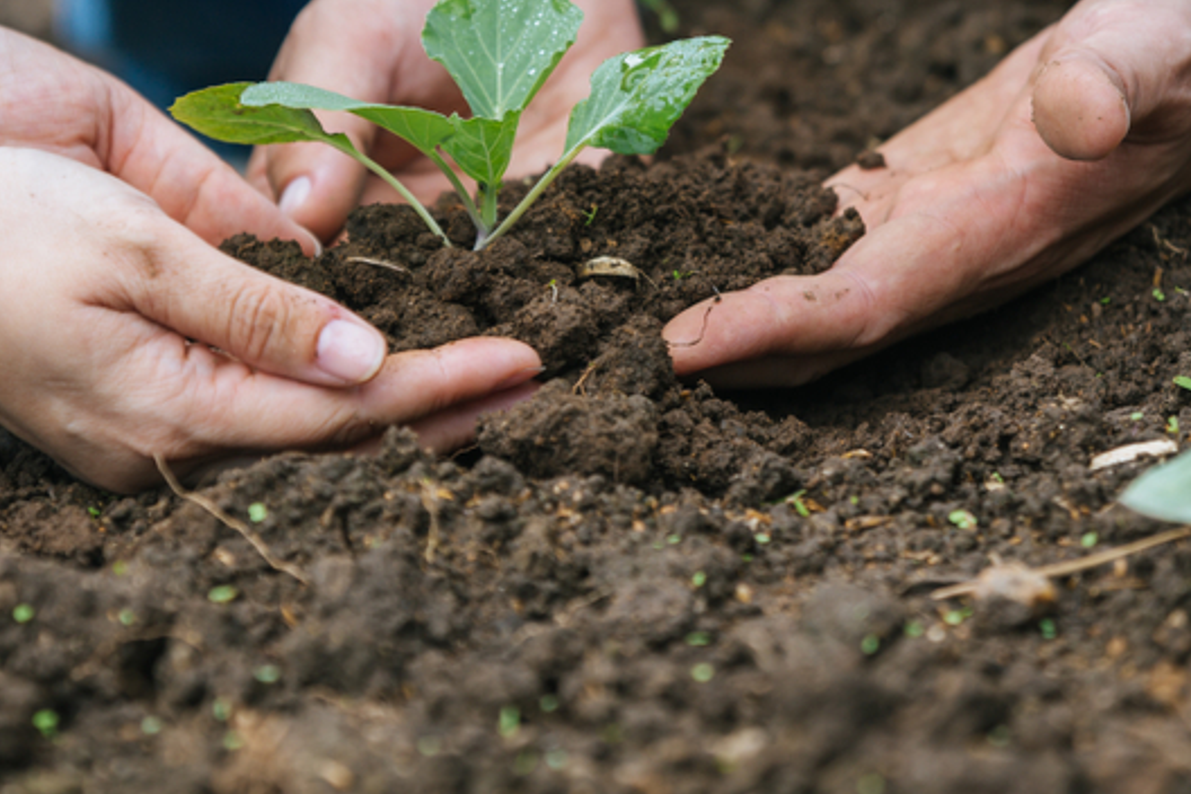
Looking at this photo, what's the depth of the green sprout in soil at x=490, y=89 in centimeters? A rough figure will do. Return JSON.
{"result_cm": 54}
